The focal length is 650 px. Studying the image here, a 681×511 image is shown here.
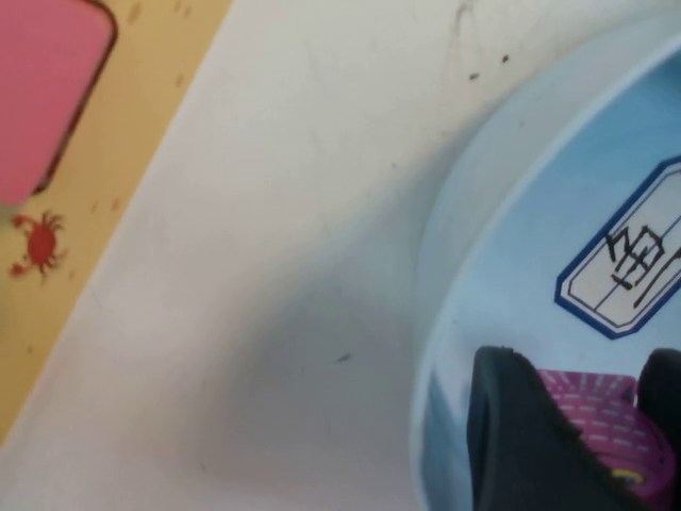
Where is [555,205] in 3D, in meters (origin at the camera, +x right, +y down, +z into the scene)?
(0.041, -0.011, 0.125)

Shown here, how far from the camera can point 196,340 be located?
0.459ft

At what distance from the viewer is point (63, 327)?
13.5 cm

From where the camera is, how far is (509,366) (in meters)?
0.104

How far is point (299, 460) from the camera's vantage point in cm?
15.5

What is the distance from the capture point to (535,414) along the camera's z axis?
3.41 inches

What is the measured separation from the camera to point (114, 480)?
0.153 meters

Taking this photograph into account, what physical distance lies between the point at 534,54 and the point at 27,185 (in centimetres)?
9.2

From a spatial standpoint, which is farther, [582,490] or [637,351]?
[637,351]

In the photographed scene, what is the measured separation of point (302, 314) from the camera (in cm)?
13.9

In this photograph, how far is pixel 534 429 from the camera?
0.082 m

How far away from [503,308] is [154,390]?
0.255ft

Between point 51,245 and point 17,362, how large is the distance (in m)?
0.030

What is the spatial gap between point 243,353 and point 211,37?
6.6 centimetres

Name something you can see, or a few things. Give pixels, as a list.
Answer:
- bowl (468, 224)

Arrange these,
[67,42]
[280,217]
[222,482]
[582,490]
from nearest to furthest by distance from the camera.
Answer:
[582,490] → [67,42] → [280,217] → [222,482]

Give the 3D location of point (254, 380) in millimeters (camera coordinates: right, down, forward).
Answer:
(-20, 27, 145)

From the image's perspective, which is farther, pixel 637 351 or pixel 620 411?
pixel 637 351
